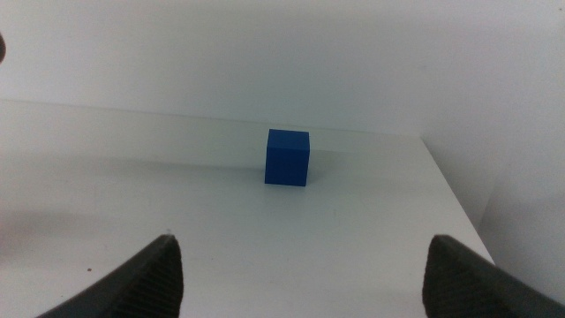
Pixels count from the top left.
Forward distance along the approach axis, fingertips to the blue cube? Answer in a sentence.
The fingertips would come level with the blue cube after a forward move of 35.4 cm.
